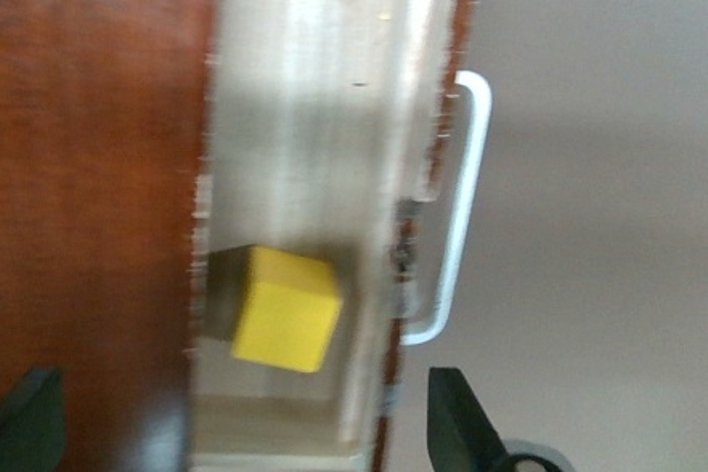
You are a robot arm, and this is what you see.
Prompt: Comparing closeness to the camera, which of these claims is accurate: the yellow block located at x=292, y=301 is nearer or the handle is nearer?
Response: The yellow block is nearer.

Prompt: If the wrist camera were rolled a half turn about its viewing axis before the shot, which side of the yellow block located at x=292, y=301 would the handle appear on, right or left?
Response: Left.

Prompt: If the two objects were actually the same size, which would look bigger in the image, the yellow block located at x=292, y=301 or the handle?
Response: The yellow block.

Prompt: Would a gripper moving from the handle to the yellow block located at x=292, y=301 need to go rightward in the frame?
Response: No.

